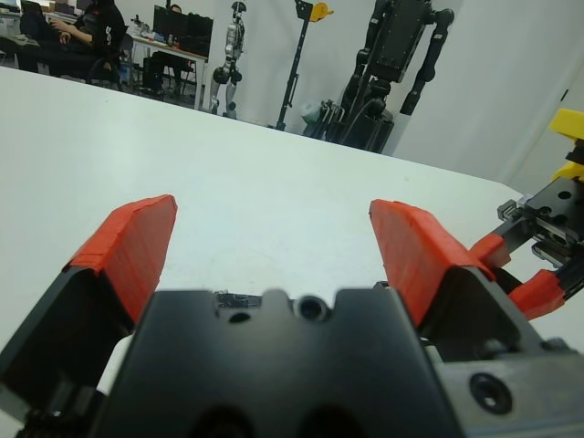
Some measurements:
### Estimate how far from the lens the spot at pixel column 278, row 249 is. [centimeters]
31.0

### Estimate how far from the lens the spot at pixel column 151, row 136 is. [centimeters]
48.7

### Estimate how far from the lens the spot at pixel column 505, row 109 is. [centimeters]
217.1

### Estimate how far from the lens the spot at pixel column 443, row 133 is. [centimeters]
230.5

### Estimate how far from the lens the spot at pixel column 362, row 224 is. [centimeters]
42.2

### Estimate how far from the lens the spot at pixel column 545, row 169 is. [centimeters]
213.4

